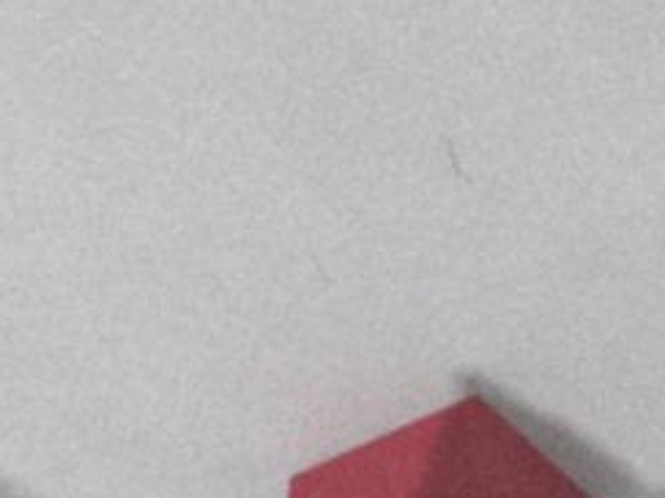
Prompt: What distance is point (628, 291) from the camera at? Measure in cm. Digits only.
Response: 23.1

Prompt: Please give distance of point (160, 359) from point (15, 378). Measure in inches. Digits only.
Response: 1.1

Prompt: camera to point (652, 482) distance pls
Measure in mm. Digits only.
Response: 263

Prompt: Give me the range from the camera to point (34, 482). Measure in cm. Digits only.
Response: 27.9

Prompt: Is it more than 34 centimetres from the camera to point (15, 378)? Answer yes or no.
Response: No

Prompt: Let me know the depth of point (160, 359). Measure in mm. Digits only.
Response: 251

